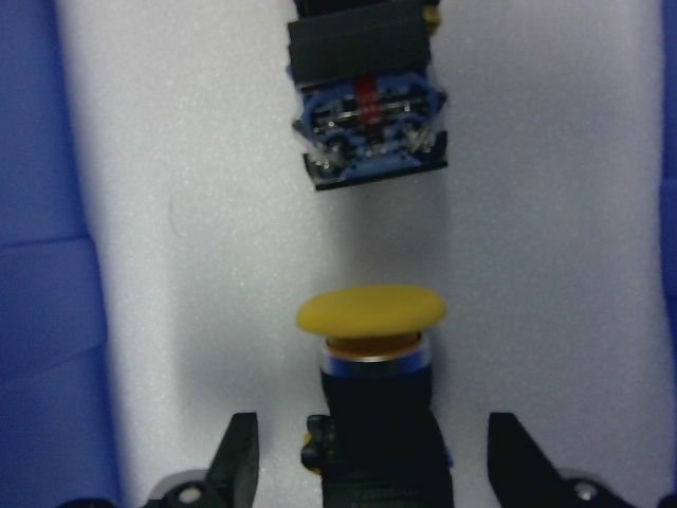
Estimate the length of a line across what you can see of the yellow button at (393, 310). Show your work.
Actual size: about 4.3 cm
Edges: (297, 315), (445, 308)
Size in pixels = sqrt((445 - 297)^2 + (315 - 308)^2) = 148 px
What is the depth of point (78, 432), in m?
0.14
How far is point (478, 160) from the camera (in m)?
0.14
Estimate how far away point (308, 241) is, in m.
0.15
